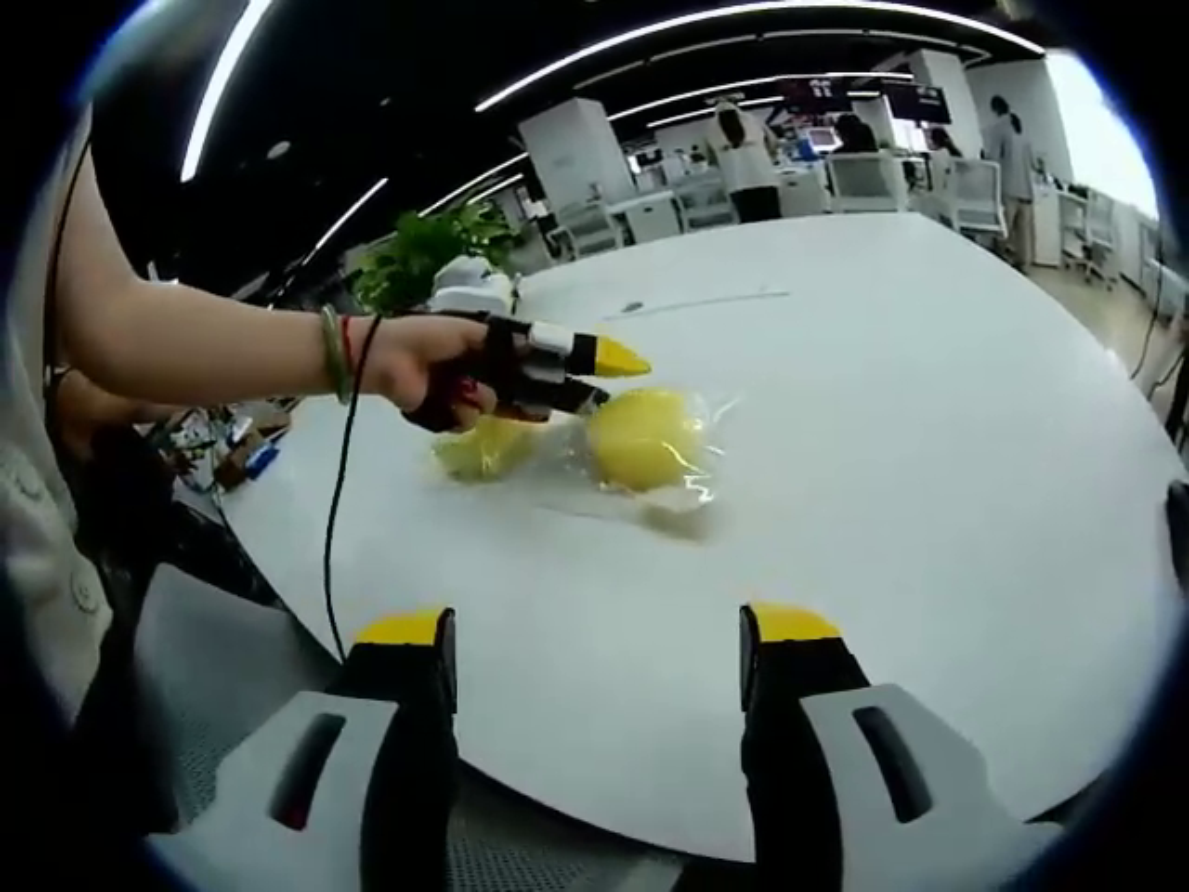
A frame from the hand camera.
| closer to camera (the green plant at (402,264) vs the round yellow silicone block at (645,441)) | The round yellow silicone block. |
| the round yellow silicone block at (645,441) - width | 7.9 cm. |
